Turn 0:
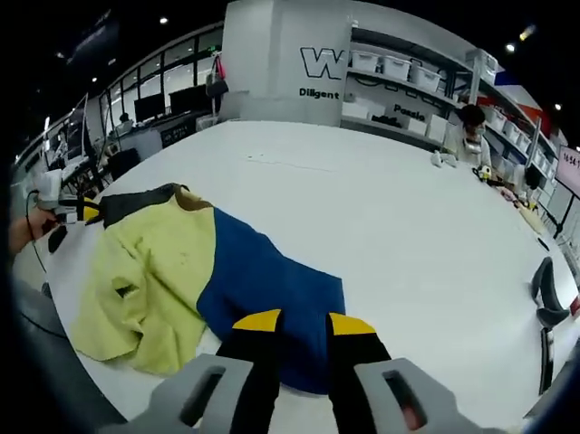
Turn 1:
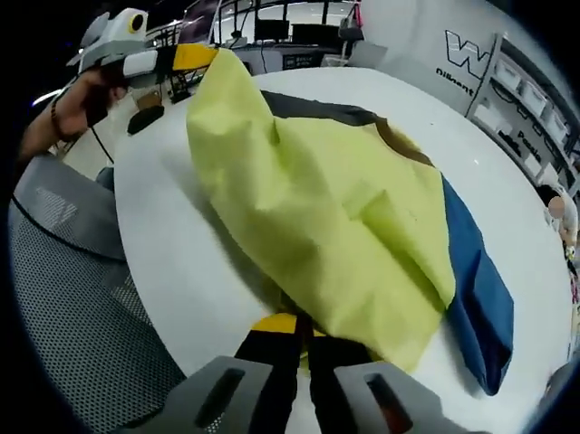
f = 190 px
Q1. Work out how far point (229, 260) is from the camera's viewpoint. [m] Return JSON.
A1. {"value_m": 0.136}

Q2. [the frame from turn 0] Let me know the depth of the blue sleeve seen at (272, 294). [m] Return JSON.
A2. {"value_m": 0.178}

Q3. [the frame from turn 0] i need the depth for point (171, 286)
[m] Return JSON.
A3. {"value_m": 0.169}

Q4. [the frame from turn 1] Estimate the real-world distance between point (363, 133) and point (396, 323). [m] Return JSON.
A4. {"value_m": 0.236}

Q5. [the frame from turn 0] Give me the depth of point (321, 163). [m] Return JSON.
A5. {"value_m": 0.473}

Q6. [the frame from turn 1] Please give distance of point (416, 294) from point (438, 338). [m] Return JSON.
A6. {"value_m": 0.047}

